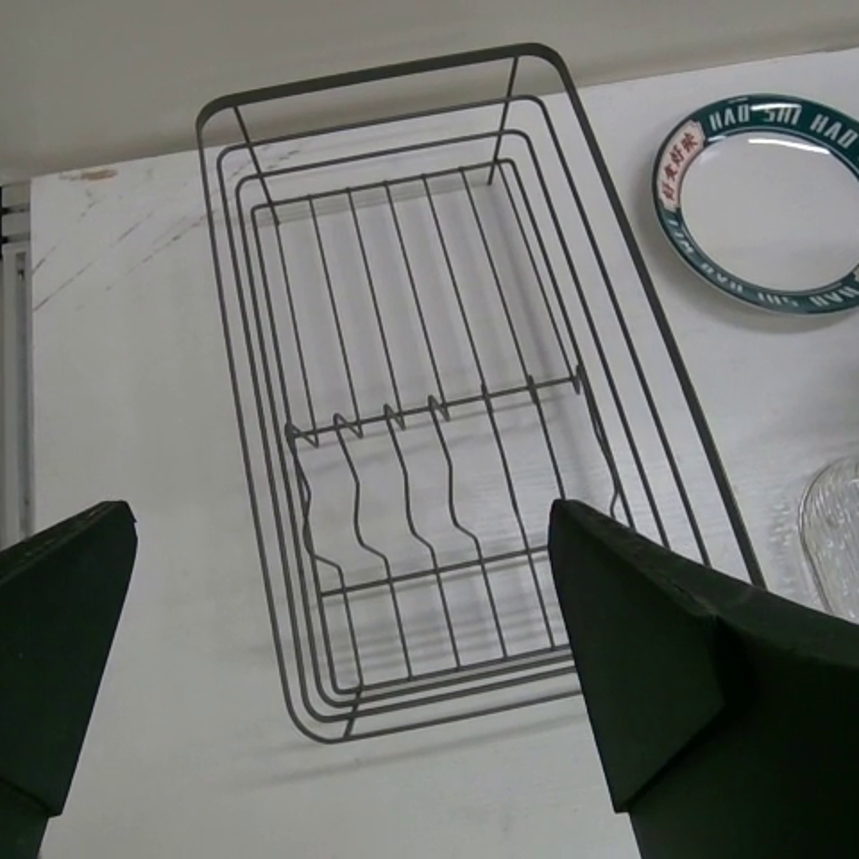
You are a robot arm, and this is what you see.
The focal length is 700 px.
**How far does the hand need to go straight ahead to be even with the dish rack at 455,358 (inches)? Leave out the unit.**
11.3

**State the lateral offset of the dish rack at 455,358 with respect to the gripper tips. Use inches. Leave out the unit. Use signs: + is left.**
-2.9

